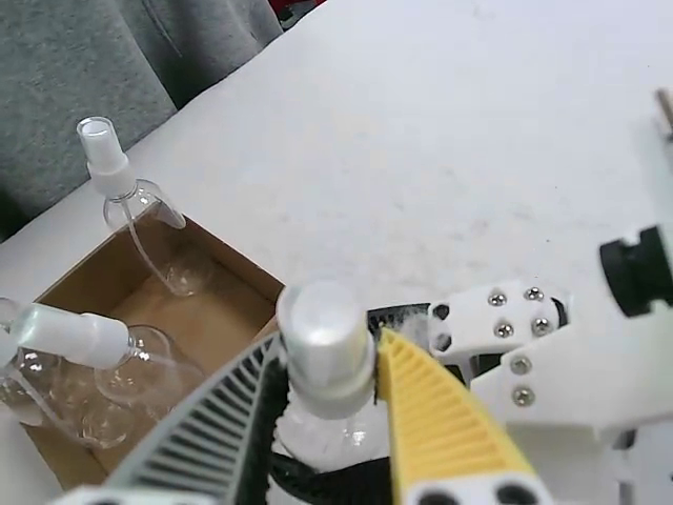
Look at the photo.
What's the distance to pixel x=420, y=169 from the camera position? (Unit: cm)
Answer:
42.6
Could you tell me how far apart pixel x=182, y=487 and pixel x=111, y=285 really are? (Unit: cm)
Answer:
35.3
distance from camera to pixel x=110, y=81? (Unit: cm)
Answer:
48.0
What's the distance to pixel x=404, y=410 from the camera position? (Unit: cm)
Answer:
9.9
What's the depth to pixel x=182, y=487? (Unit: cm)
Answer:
7.9
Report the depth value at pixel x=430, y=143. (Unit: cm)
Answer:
44.1
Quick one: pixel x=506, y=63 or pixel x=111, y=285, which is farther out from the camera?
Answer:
pixel x=506, y=63
